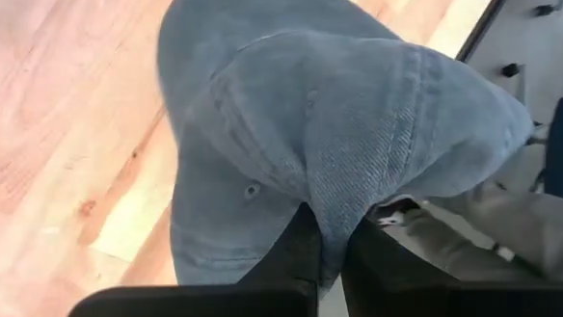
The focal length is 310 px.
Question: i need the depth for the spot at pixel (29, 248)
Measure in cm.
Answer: around 25.2 cm

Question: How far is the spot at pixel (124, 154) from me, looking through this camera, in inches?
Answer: around 10.3 in

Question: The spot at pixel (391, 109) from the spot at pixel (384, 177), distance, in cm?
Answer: around 2.2 cm

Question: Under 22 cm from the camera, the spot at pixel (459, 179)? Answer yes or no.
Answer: yes

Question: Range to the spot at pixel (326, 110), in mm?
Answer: around 101 mm

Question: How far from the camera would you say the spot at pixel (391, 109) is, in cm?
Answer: around 9.7 cm

